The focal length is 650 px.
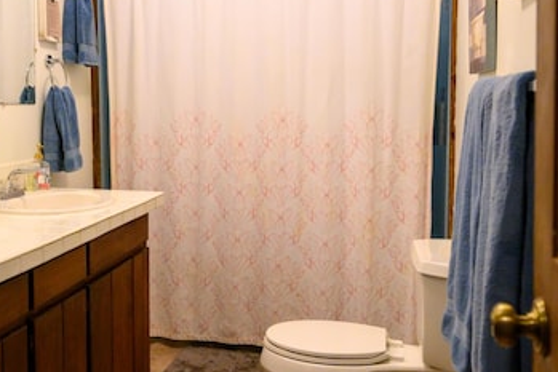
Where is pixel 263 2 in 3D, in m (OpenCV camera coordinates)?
(-0.08, -0.86, 3.03)

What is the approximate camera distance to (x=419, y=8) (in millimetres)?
2922

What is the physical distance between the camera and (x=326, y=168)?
3.06m

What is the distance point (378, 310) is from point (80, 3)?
1916 mm

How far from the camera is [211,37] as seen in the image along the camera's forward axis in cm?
308

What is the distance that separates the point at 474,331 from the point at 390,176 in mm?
1785

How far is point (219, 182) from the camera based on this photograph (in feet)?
10.3

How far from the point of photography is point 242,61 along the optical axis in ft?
10.1

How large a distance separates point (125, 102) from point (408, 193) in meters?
1.41

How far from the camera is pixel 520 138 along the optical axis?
3.87ft

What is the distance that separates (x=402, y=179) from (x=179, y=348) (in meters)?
1.33

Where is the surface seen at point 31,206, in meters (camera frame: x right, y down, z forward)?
(-0.87, 0.08, 2.22)

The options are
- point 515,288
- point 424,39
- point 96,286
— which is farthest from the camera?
point 424,39

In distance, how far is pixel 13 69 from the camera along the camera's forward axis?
2.41 m

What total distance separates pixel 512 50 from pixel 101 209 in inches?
50.8

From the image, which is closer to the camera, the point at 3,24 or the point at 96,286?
the point at 96,286

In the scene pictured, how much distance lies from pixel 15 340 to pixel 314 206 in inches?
70.0

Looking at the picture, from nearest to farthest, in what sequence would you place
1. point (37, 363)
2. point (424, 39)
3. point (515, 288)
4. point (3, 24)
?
point (515, 288)
point (37, 363)
point (3, 24)
point (424, 39)

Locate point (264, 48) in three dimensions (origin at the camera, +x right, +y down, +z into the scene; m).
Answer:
(-0.07, -0.65, 3.06)

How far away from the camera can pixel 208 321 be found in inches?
128

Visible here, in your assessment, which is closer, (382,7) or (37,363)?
(37,363)

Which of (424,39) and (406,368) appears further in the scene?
(424,39)

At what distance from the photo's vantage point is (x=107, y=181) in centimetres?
324
